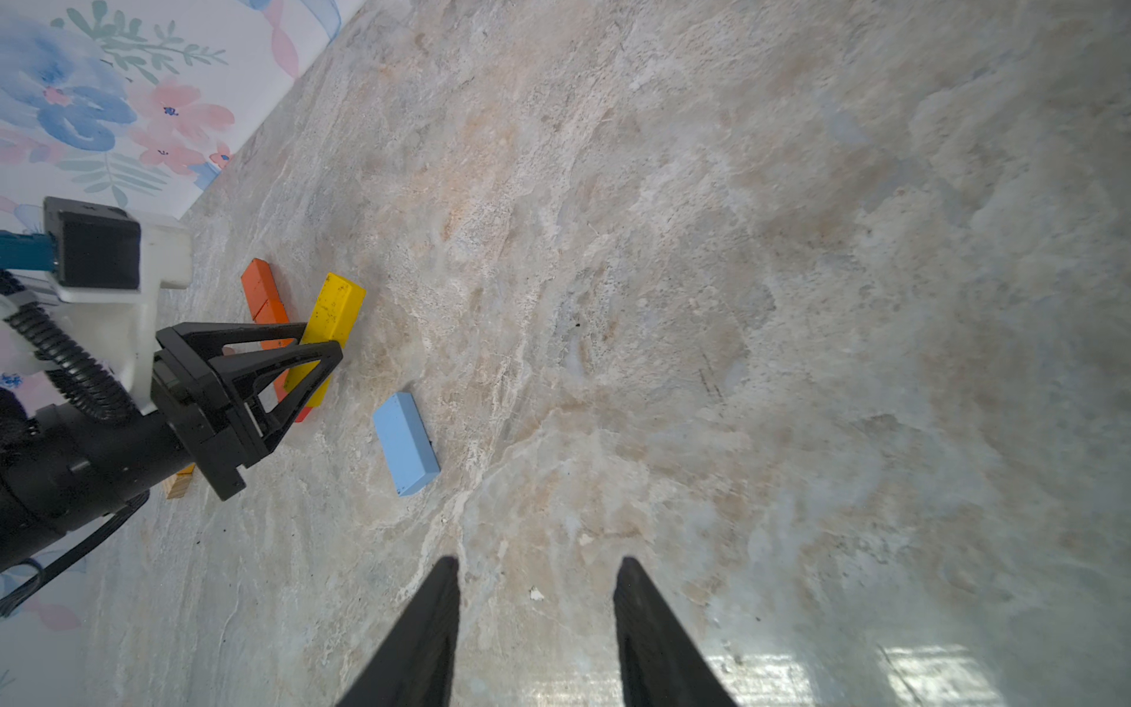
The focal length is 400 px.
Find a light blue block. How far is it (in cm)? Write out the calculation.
Location: (402, 435)
Edges: (389, 398), (421, 488)
Apparent span = sqrt((421 - 389)^2 + (488 - 398)^2) = 96 px
True span: about 6.3 cm
Distance from the camera = focal length * true span / apparent span = 400 * 6.3 / 96 = 26.2 cm
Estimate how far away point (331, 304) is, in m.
0.292
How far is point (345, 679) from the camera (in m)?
0.283
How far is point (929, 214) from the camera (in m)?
0.163
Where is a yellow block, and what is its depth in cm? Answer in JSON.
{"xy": [343, 296], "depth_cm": 28.8}
